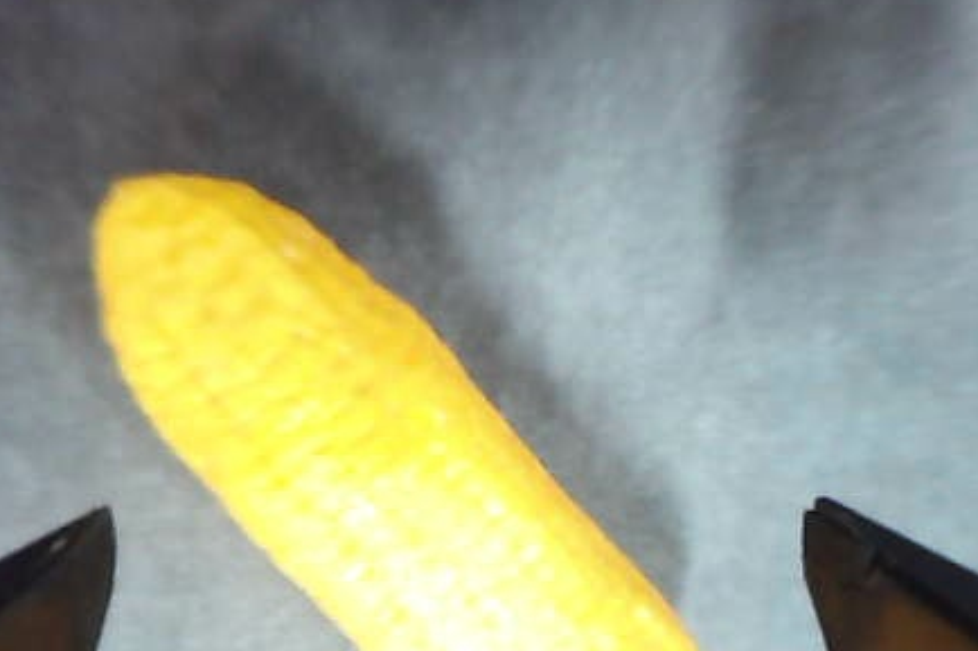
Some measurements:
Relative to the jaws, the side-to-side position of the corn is 0.8 centimeters left.
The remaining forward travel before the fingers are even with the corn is 0.8 centimeters.
